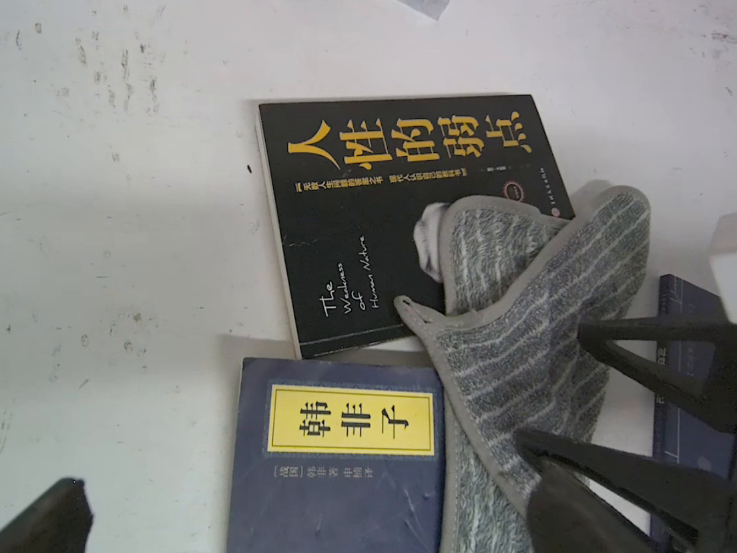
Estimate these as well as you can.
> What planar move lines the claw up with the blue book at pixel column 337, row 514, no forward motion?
0.013 metres to the right and 0.127 metres down.
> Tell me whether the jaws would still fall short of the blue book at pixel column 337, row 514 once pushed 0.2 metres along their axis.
No.
